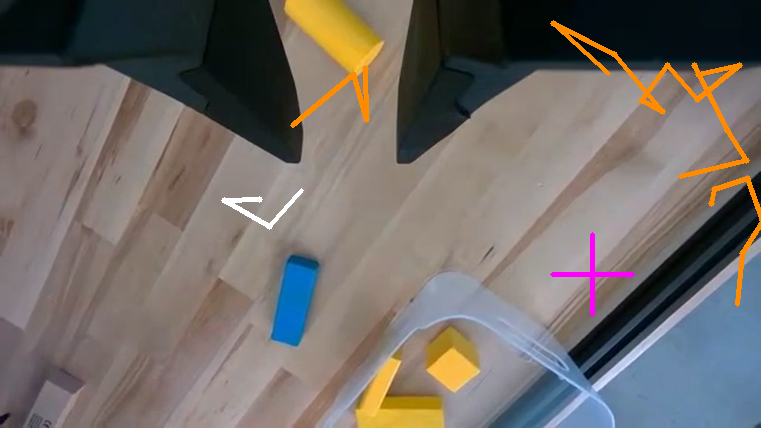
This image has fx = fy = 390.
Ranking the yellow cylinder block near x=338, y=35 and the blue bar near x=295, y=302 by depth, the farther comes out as the blue bar.
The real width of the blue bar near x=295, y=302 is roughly 3 cm.
